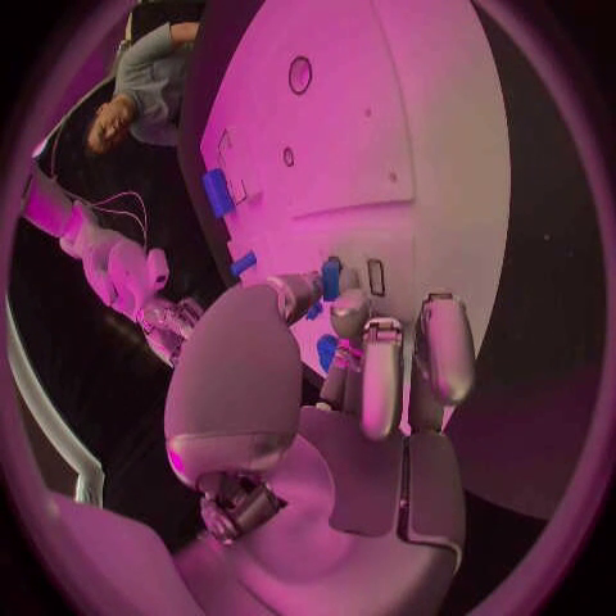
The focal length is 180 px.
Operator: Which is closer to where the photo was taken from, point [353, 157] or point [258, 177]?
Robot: Point [353, 157]
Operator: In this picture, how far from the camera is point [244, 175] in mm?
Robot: 155 millimeters
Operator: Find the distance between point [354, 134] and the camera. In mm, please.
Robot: 78 millimeters
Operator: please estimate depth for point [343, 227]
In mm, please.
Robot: 120 millimeters
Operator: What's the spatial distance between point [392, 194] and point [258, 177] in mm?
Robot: 142 millimeters
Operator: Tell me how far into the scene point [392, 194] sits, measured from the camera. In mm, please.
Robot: 82 millimeters
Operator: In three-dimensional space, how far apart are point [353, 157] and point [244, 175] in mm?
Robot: 125 millimeters
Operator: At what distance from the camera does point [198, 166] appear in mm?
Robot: 284 millimeters
